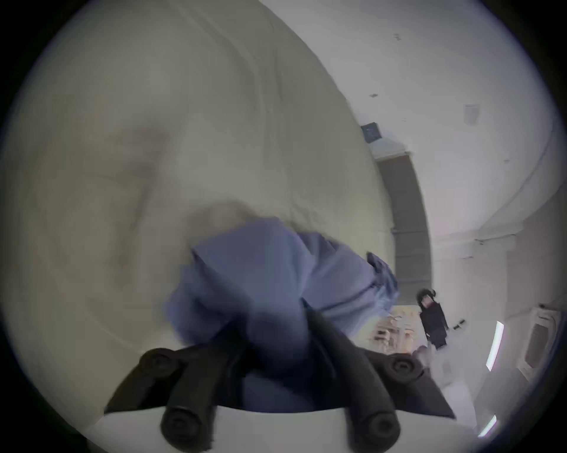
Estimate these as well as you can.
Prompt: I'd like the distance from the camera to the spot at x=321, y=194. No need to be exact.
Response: 22 centimetres.

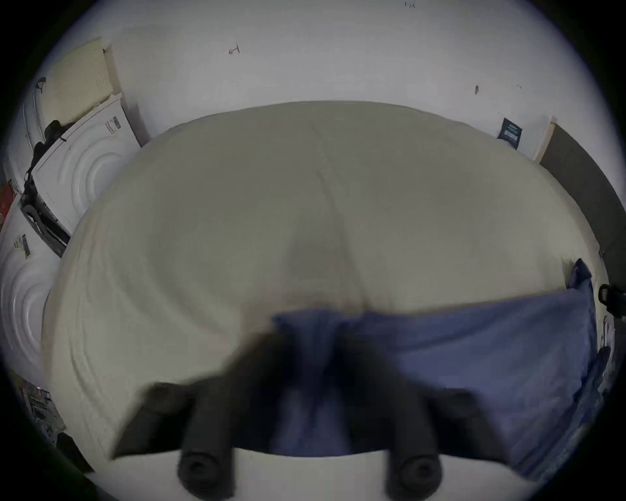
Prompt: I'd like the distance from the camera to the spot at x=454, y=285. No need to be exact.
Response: 13 centimetres.

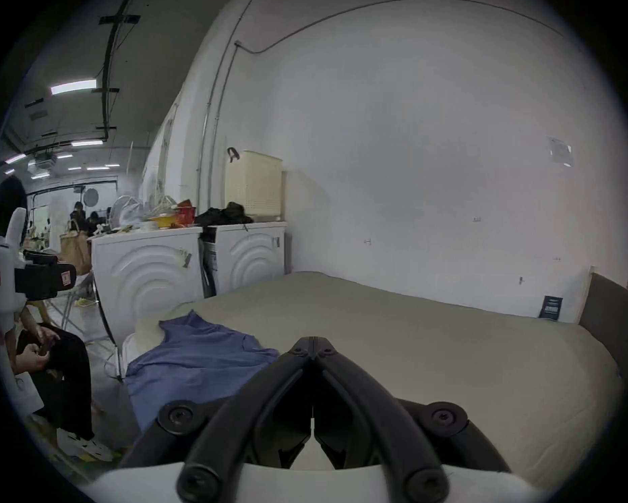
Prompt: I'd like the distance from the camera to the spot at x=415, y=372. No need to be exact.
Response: 40 centimetres.

